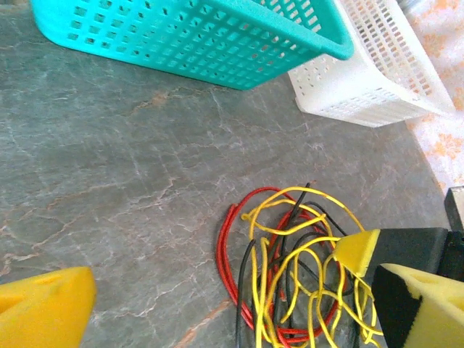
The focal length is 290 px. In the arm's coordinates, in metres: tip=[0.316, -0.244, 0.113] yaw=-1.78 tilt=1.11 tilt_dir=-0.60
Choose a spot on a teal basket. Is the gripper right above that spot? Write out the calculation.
Teal basket: pixel (235, 43)
Where the gripper would land: (128, 305)
Error right in the image ~ 0.026 m
Error up in the image ~ 0.173 m
Image right, in the arm's axes = (cos(yaw), sin(yaw)) = (cos(-1.78), sin(-1.78)) = (-0.208, -0.978)
Image up, in the arm's axes = (-sin(yaw), cos(yaw)) = (0.978, -0.208)
Move = error right * image right + error up * image up = 0.026 * (-0.208, -0.978) + 0.173 * (0.978, -0.208) = (0.164, -0.061) m
Target = tip + move = (0.316, -0.244) + (0.164, -0.061) = (0.480, -0.305) m
Length of the move = sqrt(0.164**2 + (-0.061)**2) = 0.175 m
Lined up (within 0.02 m)? 0.175 >= 0.02, so no
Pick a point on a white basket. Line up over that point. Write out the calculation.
White basket: pixel (388, 83)
Where the gripper would land: (128, 305)
Error right in the image ~ 0.174 m
Error up in the image ~ 0.188 m
Image right, in the arm's axes = (cos(yaw), sin(yaw)) = (cos(-1.78), sin(-1.78)) = (-0.208, -0.978)
Image up, in the arm's axes = (-sin(yaw), cos(yaw)) = (0.978, -0.208)
Move = error right * image right + error up * image up = 0.174 * (-0.208, -0.978) + 0.188 * (0.978, -0.208) = (0.148, -0.209) m
Target = tip + move = (0.316, -0.244) + (0.148, -0.209) = (0.464, -0.453) m
Length of the move = sqrt(0.148**2 + (-0.209)**2) = 0.256 m
Lined up before the move (within 0.02 m)? 0.256 >= 0.02, so no
